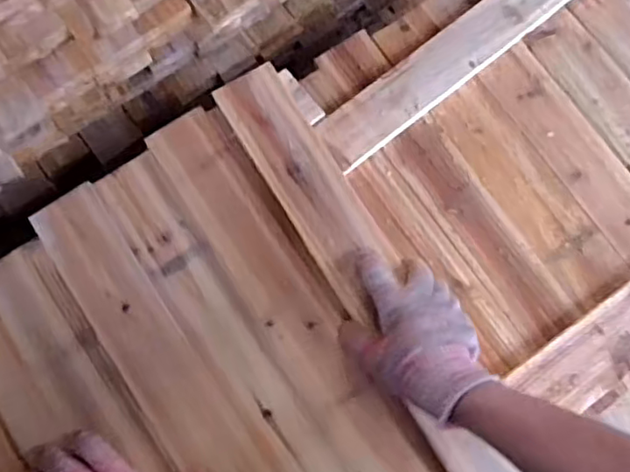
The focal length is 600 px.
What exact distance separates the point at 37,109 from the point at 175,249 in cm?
20.6

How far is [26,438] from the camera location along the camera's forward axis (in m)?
0.60

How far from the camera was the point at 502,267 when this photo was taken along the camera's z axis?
64.9cm

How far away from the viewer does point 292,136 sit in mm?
626

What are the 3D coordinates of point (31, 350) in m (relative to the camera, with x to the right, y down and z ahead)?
(-0.285, 0.116, 0.620)

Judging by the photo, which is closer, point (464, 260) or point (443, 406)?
point (443, 406)

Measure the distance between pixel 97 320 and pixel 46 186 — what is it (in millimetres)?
237

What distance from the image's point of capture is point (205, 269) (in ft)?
2.07

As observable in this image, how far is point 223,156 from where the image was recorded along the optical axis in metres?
0.64

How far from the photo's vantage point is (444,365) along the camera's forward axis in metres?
0.50

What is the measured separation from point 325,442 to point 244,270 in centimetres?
19.1

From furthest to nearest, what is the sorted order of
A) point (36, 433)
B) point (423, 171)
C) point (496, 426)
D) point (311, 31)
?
point (311, 31), point (423, 171), point (36, 433), point (496, 426)

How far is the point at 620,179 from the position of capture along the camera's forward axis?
66.6 cm

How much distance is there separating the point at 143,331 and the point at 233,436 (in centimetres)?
14.0

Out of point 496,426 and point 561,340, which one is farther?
point 561,340

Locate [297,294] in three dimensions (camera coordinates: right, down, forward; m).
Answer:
(-0.018, 0.060, 0.615)

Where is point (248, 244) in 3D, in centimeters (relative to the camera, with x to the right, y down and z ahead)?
(-6.8, 0.9, 62.7)

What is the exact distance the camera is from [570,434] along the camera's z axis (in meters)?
0.43

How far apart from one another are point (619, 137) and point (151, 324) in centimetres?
55.9

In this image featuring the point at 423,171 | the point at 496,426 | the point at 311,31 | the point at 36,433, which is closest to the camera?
the point at 496,426

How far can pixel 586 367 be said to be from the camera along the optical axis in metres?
0.60

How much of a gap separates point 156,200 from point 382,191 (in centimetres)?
24.6

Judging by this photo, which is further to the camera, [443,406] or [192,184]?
[192,184]
